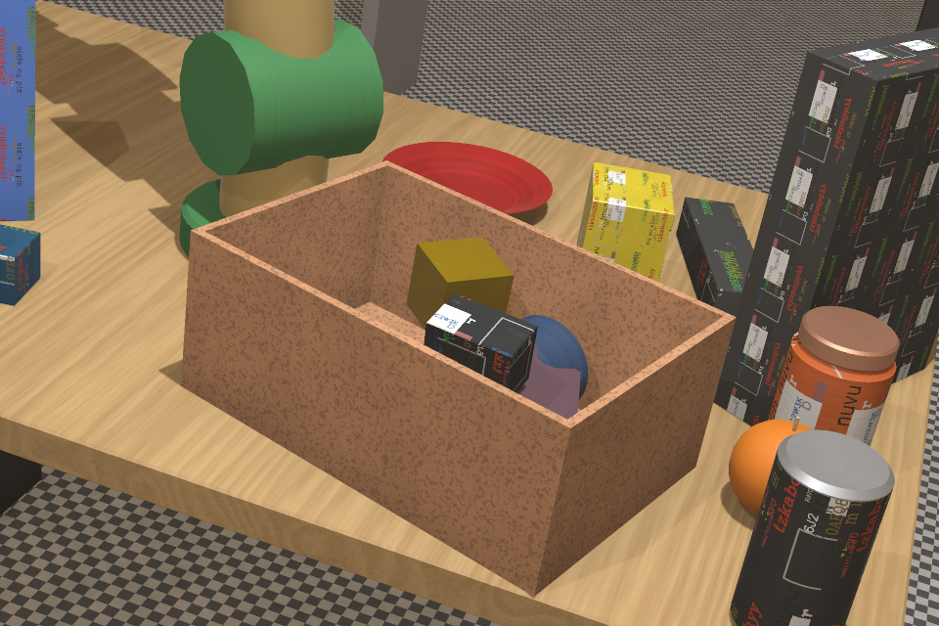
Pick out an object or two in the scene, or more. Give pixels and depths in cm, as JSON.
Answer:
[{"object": "box", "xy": [483, 340], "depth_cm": 89.9}, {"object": "can", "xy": [813, 532], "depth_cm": 79.6}]

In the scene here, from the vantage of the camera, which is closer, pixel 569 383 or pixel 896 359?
pixel 569 383

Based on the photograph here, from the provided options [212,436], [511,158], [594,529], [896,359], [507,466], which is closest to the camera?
[507,466]

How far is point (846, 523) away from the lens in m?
0.79

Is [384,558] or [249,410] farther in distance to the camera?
[249,410]

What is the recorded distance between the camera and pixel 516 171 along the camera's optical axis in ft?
4.53

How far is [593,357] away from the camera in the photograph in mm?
1022

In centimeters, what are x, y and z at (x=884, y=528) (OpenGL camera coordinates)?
(27.9, -14.5, -97.4)

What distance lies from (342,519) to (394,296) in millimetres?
266

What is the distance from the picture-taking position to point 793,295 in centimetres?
100.9

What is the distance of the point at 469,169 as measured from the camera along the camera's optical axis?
4.556 ft

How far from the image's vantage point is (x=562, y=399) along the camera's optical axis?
964 millimetres

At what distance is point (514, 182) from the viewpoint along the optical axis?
137.2cm

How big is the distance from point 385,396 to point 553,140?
684mm

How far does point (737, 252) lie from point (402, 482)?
46.0 cm

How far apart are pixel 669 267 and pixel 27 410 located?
58.3 cm

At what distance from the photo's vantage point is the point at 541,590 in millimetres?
862

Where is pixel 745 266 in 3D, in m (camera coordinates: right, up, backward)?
(0.231, 0.039, -1.213)
